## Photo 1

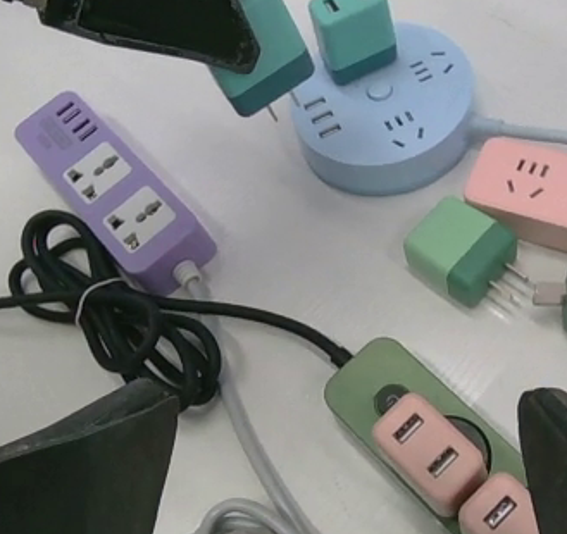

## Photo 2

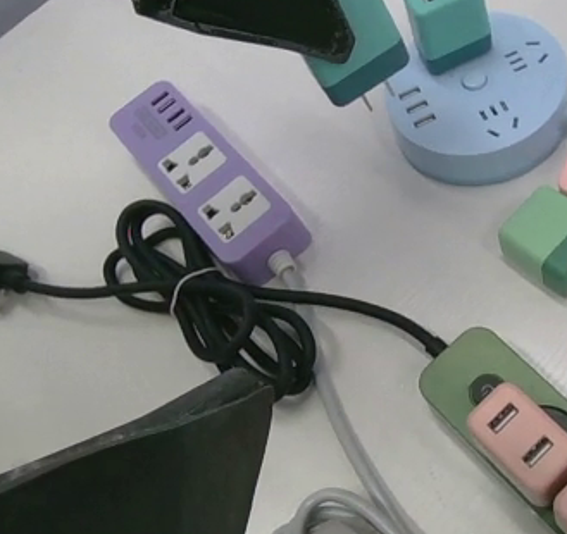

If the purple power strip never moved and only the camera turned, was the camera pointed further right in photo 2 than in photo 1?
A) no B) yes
A) no
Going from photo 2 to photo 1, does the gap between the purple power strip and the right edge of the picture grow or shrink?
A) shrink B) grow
B) grow
